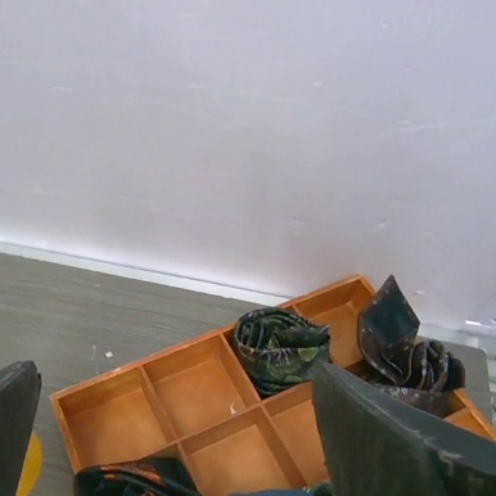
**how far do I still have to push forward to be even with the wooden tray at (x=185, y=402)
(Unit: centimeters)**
The wooden tray at (x=185, y=402) is 17.2 cm ahead.

